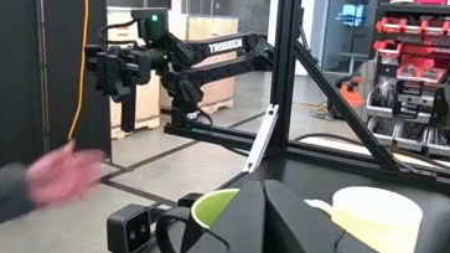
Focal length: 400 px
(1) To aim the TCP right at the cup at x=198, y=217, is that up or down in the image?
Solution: down
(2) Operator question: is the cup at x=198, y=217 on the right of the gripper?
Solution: no
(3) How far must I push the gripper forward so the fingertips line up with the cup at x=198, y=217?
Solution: approx. 19 cm
